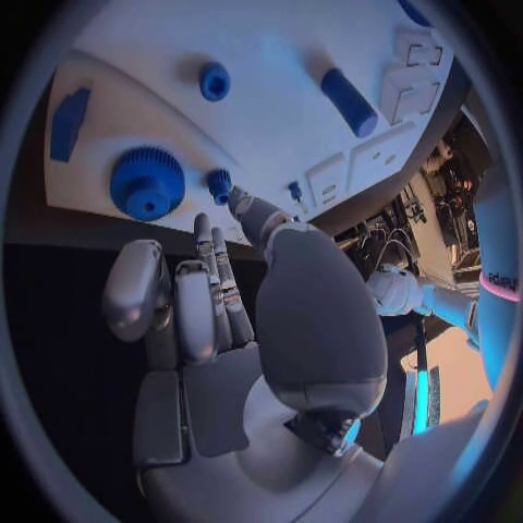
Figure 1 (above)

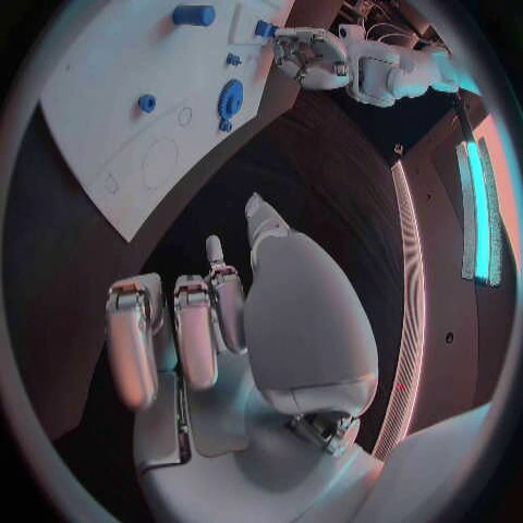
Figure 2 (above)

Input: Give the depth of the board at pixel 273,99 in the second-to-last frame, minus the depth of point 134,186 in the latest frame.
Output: -0.064 meters
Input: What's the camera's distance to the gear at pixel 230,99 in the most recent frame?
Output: about 0.187 meters
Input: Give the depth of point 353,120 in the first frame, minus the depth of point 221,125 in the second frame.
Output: -0.164 meters
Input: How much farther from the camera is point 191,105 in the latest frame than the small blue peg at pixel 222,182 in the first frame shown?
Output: 0.022 meters
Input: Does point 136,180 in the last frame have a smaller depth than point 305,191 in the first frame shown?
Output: yes
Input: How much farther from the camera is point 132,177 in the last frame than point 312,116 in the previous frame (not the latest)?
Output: 0.035 meters
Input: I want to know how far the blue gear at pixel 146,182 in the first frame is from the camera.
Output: about 0.078 meters
